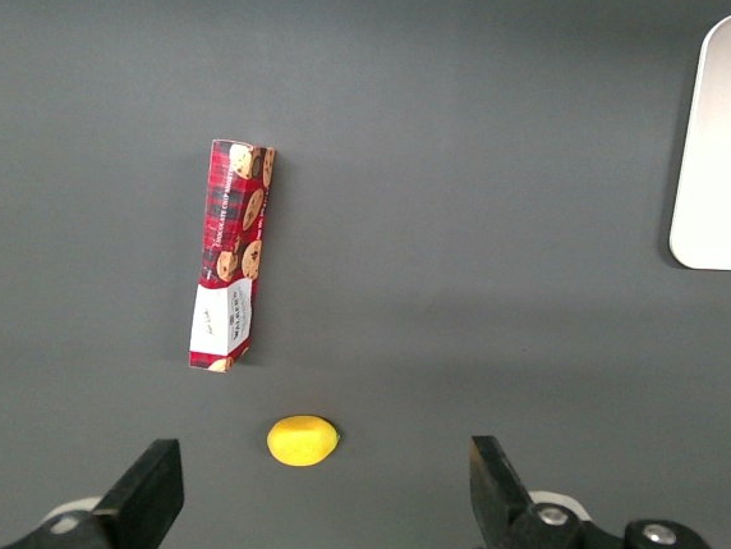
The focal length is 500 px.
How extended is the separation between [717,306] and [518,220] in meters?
0.263

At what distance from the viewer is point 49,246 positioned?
548 mm

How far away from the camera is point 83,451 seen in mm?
595

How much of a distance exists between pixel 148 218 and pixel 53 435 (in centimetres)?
29.7

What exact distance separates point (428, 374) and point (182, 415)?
30.0 cm

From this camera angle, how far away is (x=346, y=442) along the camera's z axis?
23.68 inches

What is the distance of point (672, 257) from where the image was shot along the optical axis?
1.873 ft

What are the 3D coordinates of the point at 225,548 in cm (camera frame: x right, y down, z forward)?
(-18.0, 35.2, 62.7)

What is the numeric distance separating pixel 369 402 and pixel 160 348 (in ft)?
0.835

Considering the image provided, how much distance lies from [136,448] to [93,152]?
0.364 metres

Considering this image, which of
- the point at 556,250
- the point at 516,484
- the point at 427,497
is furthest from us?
the point at 427,497

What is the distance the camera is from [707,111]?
0.537 m

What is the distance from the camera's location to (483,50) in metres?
0.523

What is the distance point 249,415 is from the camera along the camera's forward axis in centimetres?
59.3

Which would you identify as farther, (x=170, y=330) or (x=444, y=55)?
(x=170, y=330)

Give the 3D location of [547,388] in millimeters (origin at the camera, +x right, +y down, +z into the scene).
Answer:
(220, 137, 598)

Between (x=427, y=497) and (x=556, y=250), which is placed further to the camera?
(x=427, y=497)

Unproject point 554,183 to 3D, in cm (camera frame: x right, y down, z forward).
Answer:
(20.8, -10.0, 55.1)

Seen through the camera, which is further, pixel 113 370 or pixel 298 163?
pixel 113 370

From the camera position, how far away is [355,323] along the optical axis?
57.7cm

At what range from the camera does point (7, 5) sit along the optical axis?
0.503 meters

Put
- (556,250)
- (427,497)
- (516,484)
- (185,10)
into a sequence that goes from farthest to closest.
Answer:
(427,497) > (556,250) > (185,10) > (516,484)

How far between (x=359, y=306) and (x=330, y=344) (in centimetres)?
5.8
